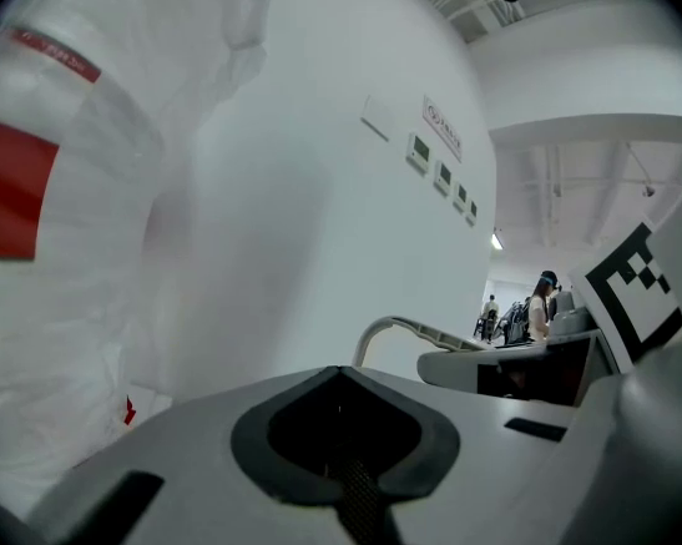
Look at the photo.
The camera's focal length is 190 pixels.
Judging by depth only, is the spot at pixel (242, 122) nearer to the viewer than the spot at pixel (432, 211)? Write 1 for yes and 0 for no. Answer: 1
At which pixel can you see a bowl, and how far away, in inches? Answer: Not in view.
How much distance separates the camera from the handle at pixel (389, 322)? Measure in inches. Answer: 7.6
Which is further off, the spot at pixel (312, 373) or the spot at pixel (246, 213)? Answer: spot at pixel (246, 213)
